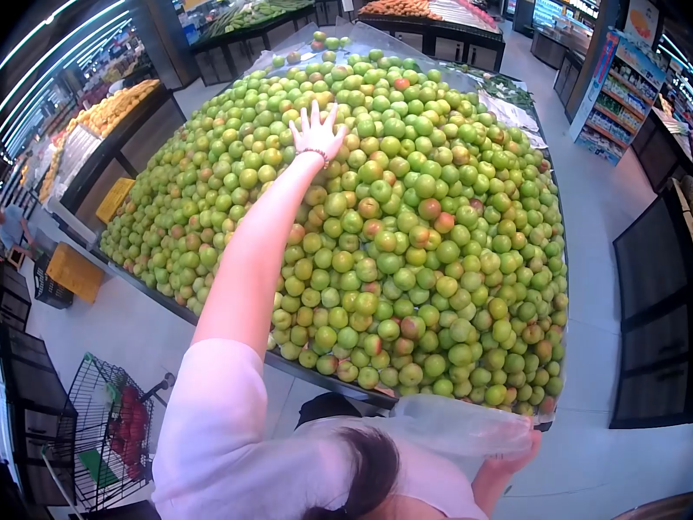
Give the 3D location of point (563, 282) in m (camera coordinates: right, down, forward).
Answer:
(0.504, 0.048, 0.465)

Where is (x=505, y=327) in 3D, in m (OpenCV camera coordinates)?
(0.276, 0.116, 0.394)

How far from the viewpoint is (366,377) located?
17.75 inches

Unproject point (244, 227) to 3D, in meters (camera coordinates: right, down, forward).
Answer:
(-0.113, -0.037, 0.282)

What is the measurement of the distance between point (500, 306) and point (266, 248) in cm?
39.6

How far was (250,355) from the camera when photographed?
198mm

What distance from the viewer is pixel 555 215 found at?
1.644 ft

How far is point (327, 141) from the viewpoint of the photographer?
0.447 meters

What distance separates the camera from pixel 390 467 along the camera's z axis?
17.3 centimetres

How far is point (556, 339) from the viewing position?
1.329 feet

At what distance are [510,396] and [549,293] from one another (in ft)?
0.755

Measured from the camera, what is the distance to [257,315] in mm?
246

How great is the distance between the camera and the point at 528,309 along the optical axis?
0.416 metres

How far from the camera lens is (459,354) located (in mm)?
408

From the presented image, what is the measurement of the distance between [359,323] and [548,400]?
433 millimetres
